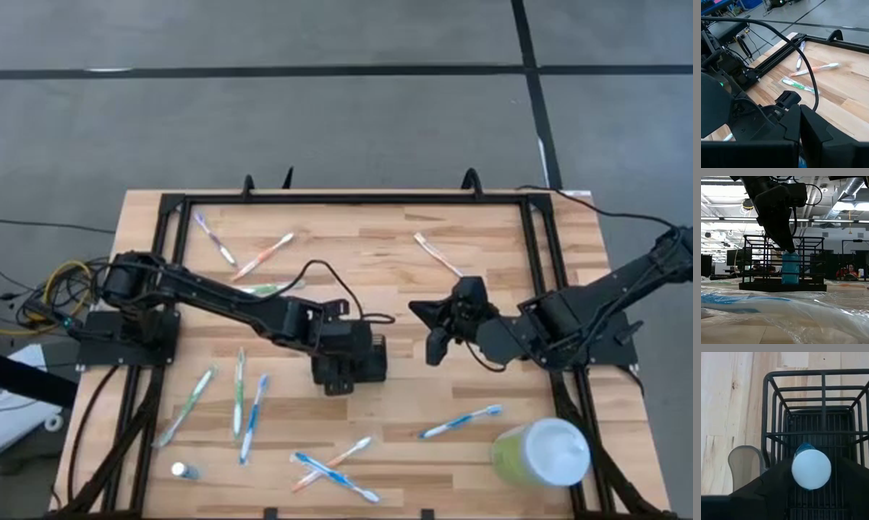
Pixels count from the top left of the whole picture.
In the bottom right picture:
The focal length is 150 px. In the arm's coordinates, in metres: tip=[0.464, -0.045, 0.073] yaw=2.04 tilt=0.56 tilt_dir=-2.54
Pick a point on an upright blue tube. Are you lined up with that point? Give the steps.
Upright blue tube: at (811, 468)
Spot straight below the gripper: (816, 463)
Gap right in the image ≈ -0.003 m
Gap up in the image ≈ -0.003 m
Image right, in the arm's axes = (cos(yaw), sin(yaw)) = (cos(2.04), sin(2.04)) = (-0.452, 0.892)
Image up, in the arm's axes = (-sin(yaw), cos(yaw)) = (-0.892, -0.452)
Move = gap right × image right + gap up × image up = -0.003 × (-0.452, 0.892) + (-0.003) × (-0.892, -0.452) = (0.004, -0.001) m
New position = tip + move = (0.464, -0.045) + (0.004, -0.001) = (0.468, -0.046) m
Distance to move = √(0.004² + (-0.001)²) = 0.004 m
Lined up (within 0.02 m)? 0.004 < 0.02, so yes
